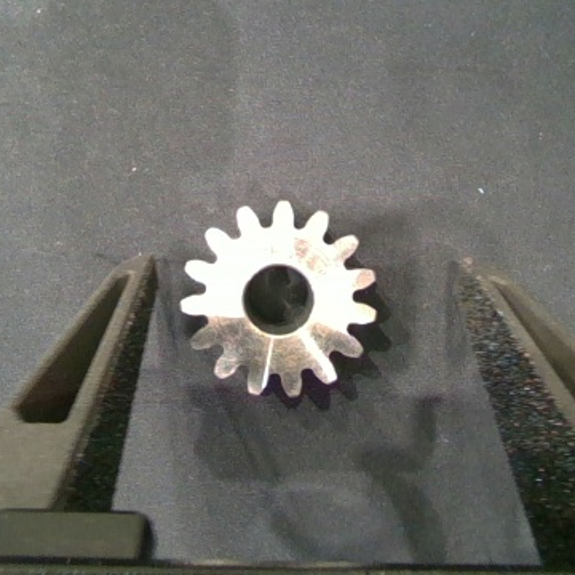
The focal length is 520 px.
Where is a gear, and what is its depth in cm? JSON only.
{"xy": [280, 309], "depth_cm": 13.1}
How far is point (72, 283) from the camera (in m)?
0.136
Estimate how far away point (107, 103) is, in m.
0.132
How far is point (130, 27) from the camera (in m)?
0.131
